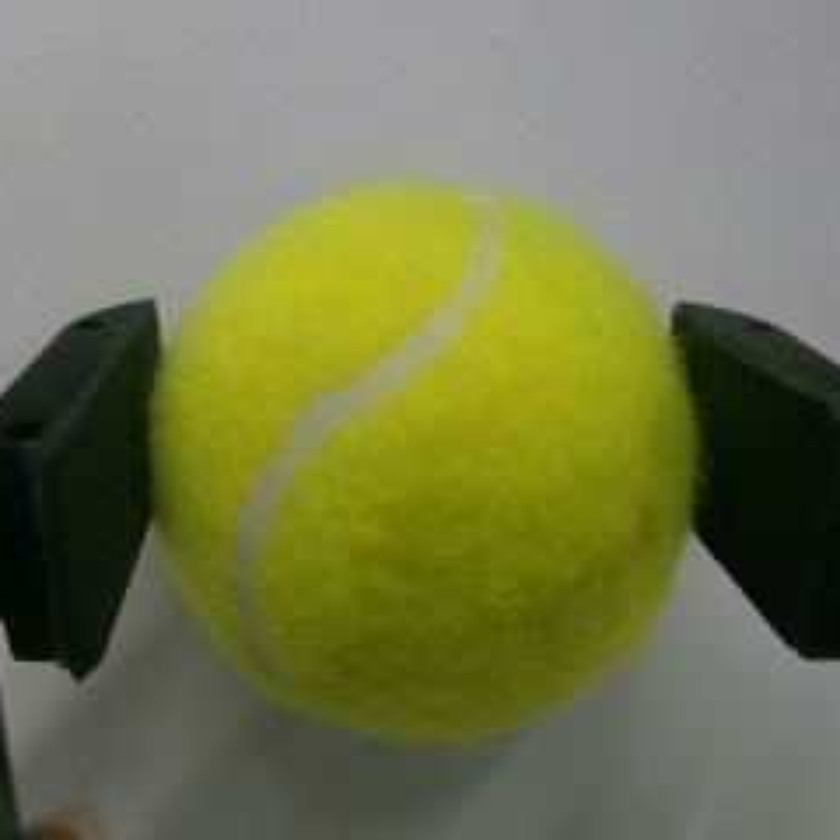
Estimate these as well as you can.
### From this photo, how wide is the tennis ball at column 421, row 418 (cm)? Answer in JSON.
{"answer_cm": 6.4}

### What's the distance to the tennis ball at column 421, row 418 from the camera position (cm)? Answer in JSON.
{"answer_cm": 7.5}

